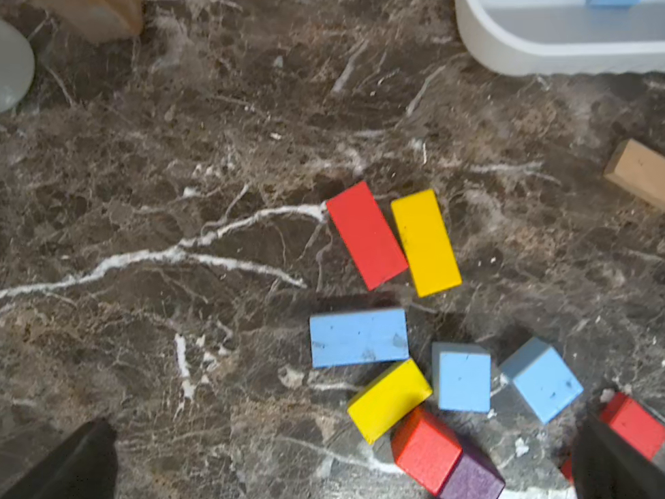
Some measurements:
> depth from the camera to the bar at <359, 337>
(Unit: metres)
about 0.293m
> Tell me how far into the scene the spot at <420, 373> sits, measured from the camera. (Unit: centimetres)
about 29.3cm
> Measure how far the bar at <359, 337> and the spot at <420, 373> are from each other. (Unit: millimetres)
about 43mm
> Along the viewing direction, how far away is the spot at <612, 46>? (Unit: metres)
about 0.232m
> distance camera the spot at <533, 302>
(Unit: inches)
about 11.8in
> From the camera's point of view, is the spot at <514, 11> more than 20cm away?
yes
